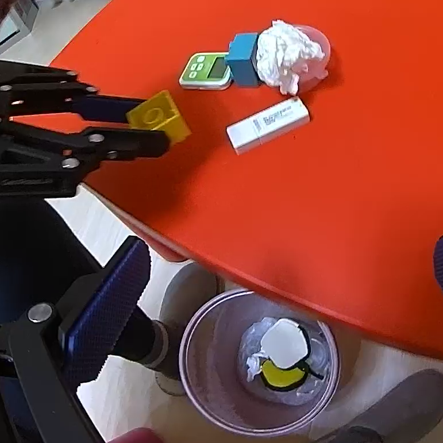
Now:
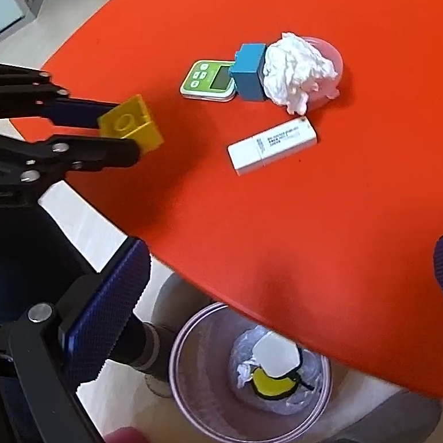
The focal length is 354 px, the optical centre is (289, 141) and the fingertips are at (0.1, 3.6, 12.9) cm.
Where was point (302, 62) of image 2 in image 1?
[292, 45]
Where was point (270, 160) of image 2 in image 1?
[266, 138]
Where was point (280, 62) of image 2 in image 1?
[271, 46]
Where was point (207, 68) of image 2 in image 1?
[203, 60]
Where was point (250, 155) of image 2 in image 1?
[248, 135]
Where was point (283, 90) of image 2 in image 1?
[275, 72]
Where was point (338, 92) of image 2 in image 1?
[327, 73]
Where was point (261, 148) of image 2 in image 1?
[257, 127]
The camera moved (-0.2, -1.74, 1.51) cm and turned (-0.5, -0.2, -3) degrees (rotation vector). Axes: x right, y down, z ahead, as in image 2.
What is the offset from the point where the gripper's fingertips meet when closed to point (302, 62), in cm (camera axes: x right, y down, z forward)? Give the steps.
Match in image 1: (292, 45)
Lens distortion: too large to triangulate
Estimated depth ≈ 21.7 cm
Right of the camera = (x − centre x) × depth ÷ focal length = (302 − 289) × 21.7 ÷ 354 = 0.8 cm
Down from the camera = (y − centre y) × depth ÷ focal length = (62 − 141) × 21.7 ÷ 354 = -4.8 cm
Offset = (right, down, depth) − fingertips = (0.8, -4.8, 21.7) − (0.1, 3.6, 12.9) = (0.7, -8.4, 8.8) cm
Would the fingertips close on that exact spot? no
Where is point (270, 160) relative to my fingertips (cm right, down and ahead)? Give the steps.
Match in image 1: (266, 138)
Lens distortion: small
With the camera's turn undone = (266, 138) rotated by (0.5, 0.2, 3) degrees = (268, 134)
Disparity in y = 134 − 160 = -26 px
Pixels from centre = 134 − 141 = -7 px
Depth = (focal length × move down − pixels from centre × move ahead) ÷ disparity = (354 × (-1.74) − (-7) × 1.51) ÷ (-26) = (-615.96 − (-10.57)) ÷ (-26) = -605.39 ÷ (-26) = 23.3 cm
Right of the camera = (x − centre x) × depth ÷ focal length = (270 − 289) × 23.3 ÷ 354 = -1.3 cm
Down from the camera = (y − centre y) × depth ÷ focal length = (160 − 141) × 23.3 ÷ 354 = 1.3 cm
Offset = (right, down, depth) − fingertips = (-1.3, 1.3, 23.3) − (0.1, 3.6, 12.9) = (-1.4, -2.3, 10.4) cm
Would the fingertips close on that exact spot? no
